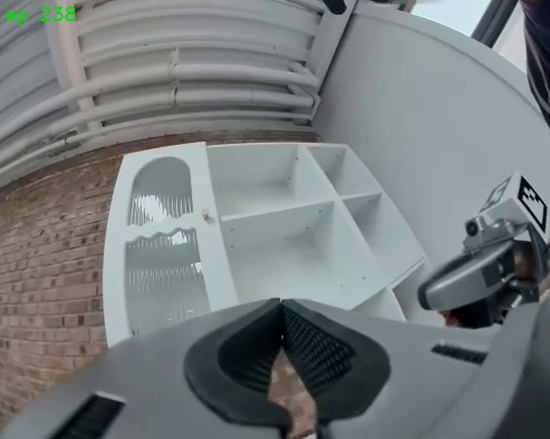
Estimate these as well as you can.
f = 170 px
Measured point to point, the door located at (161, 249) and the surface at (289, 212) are 36.6 centimeters apart.
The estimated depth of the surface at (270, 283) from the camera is 60.4 centimeters.
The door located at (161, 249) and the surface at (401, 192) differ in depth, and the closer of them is the door located at (161, 249).
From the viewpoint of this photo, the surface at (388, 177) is 92.8 centimeters away.
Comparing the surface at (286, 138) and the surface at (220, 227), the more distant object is the surface at (286, 138).
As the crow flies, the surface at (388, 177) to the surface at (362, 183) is 36.0 centimeters.
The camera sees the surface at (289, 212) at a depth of 52.2 centimeters.
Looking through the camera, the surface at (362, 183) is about 75.1 centimeters away.
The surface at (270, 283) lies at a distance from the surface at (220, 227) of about 32.3 centimeters.
